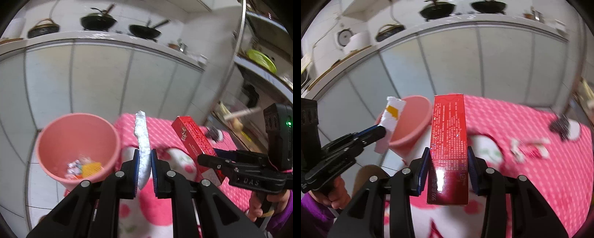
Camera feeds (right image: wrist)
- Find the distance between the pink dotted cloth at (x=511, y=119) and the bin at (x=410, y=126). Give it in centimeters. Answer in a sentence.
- The distance of the pink dotted cloth at (x=511, y=119) from the bin at (x=410, y=126) is about 41.0 centimetres.
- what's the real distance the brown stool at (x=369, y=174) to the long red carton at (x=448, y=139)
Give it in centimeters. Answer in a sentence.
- Taking depth into account, the brown stool at (x=369, y=174) and the long red carton at (x=448, y=139) are 33.6 centimetres apart.
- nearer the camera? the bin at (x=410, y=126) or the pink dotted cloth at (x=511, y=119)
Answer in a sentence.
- Of the bin at (x=410, y=126) and the pink dotted cloth at (x=511, y=119), the one in front from the camera's view is the pink dotted cloth.
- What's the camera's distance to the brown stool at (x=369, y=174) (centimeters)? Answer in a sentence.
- The distance between the lens and the brown stool at (x=369, y=174) is 27.0 centimetres.
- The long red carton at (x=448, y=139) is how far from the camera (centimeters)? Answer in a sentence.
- From the lens, the long red carton at (x=448, y=139) is about 12.0 centimetres away.
